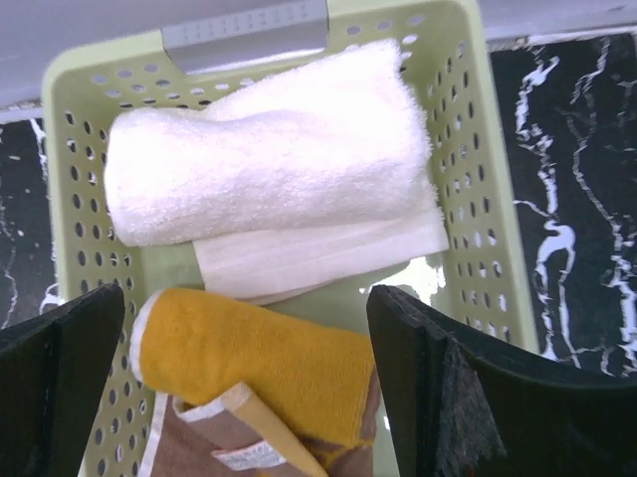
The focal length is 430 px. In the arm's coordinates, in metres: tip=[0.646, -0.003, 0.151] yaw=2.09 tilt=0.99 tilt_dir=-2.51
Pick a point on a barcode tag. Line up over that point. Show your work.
Barcode tag: pixel (257, 456)
Going straight down, the gripper lands at: (280, 290)
Gap right in the image ≈ -0.009 m
Gap up in the image ≈ -0.087 m
Image right, in the arm's axes = (cos(yaw), sin(yaw)) = (cos(2.09), sin(2.09)) = (-0.496, 0.868)
Image up, in the arm's axes = (-sin(yaw), cos(yaw)) = (-0.868, -0.496)
Move = gap right × image right + gap up × image up = -0.009 × (-0.496, 0.868) + (-0.087) × (-0.868, -0.496) = (0.080, 0.035) m
Goal = tip + move = (0.646, -0.003) + (0.080, 0.035) = (0.726, 0.032) m
Length of the move = √(0.080² + 0.035²) = 0.087 m
Already lined up (within 0.02 m)? 0.087 ≥ 0.02, so no
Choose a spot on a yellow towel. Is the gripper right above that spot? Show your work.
Yellow towel: pixel (210, 342)
Going straight down, the gripper lands at: (280, 290)
Gap right in the image ≈ -0.032 m
Gap up in the image ≈ -0.026 m
Image right, in the arm's axes = (cos(yaw), sin(yaw)) = (cos(2.09), sin(2.09)) = (-0.496, 0.868)
Image up, in the arm's axes = (-sin(yaw), cos(yaw)) = (-0.868, -0.496)
Move = gap right × image right + gap up × image up = -0.032 × (-0.496, 0.868) + (-0.026) × (-0.868, -0.496) = (0.038, -0.015) m
Goal = tip + move = (0.646, -0.003) + (0.038, -0.015) = (0.684, -0.018) m
Length of the move = √(0.038² + (-0.015)²) = 0.041 m
Lined up (within 0.02 m)? 0.041 ≥ 0.02, so no
